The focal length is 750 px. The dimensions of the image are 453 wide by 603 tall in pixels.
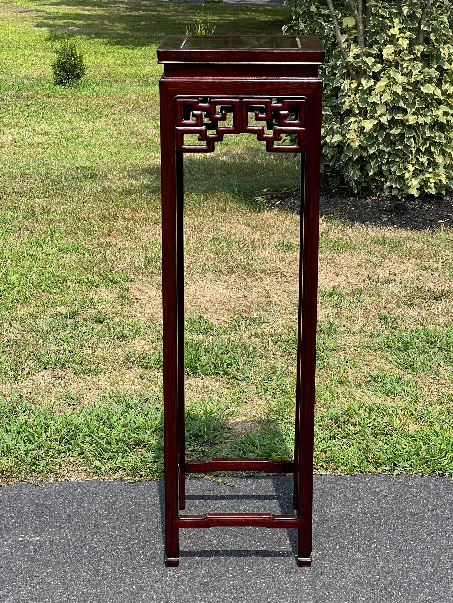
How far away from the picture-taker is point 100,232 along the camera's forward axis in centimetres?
597

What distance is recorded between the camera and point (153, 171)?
7.91 m

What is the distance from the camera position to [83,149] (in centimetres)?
892

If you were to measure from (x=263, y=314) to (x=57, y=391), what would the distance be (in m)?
1.42

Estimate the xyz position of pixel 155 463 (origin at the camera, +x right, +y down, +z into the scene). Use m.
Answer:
(-0.30, 0.68, 3.13)

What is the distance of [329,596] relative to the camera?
7.80 ft

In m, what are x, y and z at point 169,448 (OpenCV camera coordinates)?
(-0.19, 0.49, 2.48)

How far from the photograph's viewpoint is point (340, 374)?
12.6ft

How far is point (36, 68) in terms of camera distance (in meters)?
14.2

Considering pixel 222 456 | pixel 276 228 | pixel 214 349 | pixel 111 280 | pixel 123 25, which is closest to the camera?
pixel 222 456

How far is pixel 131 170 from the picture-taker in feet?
26.2

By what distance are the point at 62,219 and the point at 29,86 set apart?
6.96m

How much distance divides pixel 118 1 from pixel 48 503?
2904cm

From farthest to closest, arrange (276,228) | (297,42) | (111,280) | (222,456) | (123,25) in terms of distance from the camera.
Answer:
(123,25)
(276,228)
(111,280)
(222,456)
(297,42)

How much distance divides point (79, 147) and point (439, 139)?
4.63 meters

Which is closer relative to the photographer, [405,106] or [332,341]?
[332,341]

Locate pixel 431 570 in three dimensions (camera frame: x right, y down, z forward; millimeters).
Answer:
(684, 899, 2500)

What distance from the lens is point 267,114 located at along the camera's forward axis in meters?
2.24

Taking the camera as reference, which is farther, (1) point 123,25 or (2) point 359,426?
(1) point 123,25

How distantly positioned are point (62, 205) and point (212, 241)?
1.72 metres

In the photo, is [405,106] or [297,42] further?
[405,106]

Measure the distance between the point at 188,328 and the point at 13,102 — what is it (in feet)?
26.5

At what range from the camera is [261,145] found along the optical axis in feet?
31.2
